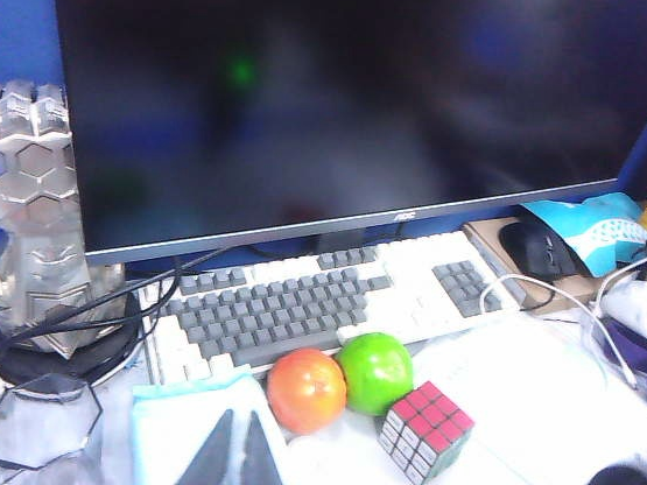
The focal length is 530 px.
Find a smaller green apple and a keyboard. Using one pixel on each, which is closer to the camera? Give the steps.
Smaller green apple: at (375, 371), depth ≈ 50.3 cm
Keyboard: at (317, 303), depth ≈ 60.1 cm
Depths: 50.3 < 60.1
Closer: smaller green apple
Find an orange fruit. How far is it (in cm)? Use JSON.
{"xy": [306, 391], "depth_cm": 48.0}
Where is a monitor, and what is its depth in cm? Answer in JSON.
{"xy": [352, 78], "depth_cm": 41.4}
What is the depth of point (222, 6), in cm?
34.2
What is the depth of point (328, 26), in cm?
37.9
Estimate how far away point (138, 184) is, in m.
0.40
